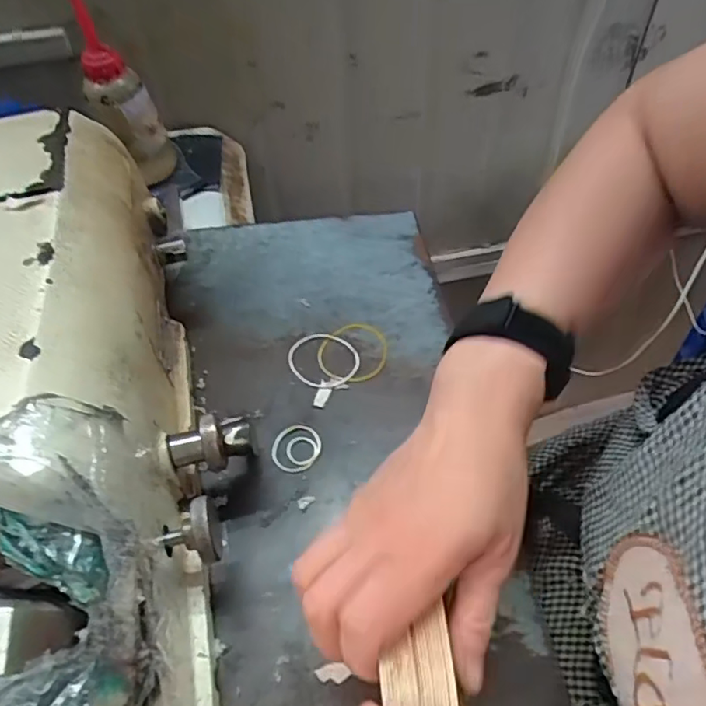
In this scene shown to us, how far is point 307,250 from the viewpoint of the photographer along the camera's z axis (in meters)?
0.518

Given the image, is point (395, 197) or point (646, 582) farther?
point (395, 197)

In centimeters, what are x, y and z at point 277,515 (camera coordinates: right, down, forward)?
(-4.8, 10.3, 36.3)

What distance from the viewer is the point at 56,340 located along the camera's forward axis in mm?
281

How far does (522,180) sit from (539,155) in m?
0.041

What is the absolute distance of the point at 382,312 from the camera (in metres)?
0.466

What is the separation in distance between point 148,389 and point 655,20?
67.1 cm

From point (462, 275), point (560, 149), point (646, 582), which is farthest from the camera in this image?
point (462, 275)

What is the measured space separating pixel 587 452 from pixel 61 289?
336 millimetres

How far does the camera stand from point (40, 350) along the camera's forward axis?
0.274 metres

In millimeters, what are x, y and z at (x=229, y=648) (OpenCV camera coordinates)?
(-67, 161, 314)

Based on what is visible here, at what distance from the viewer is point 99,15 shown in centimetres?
55.6

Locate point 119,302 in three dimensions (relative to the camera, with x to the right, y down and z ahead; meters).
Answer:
(-0.140, -0.030, 0.344)

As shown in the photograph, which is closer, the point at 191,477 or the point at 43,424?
the point at 43,424

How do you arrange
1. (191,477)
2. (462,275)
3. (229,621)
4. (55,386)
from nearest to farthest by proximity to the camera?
(55,386) → (229,621) → (191,477) → (462,275)

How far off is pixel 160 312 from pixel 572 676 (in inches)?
13.47

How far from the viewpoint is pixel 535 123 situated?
0.718m

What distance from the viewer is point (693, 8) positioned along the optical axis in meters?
0.647

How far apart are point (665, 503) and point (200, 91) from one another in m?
0.600

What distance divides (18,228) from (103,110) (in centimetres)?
22.9

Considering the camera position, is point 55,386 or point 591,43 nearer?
point 55,386

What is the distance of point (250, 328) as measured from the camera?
0.461 metres

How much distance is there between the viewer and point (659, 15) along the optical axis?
2.086 ft
